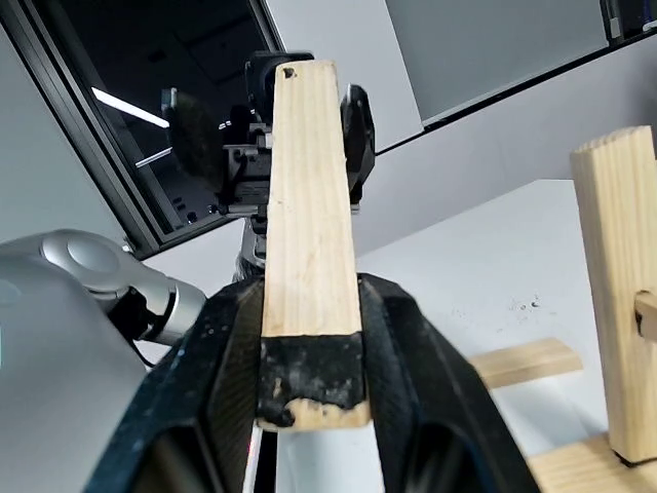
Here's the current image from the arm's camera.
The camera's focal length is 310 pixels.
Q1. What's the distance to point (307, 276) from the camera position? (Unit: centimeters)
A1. 9.7 cm.

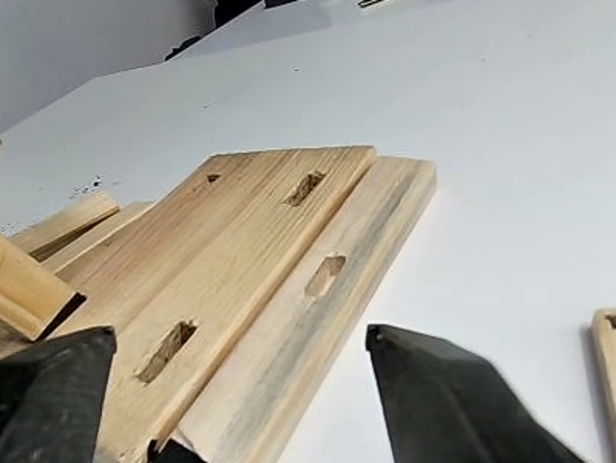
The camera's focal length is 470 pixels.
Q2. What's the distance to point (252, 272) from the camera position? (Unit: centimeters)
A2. 21.3 cm.

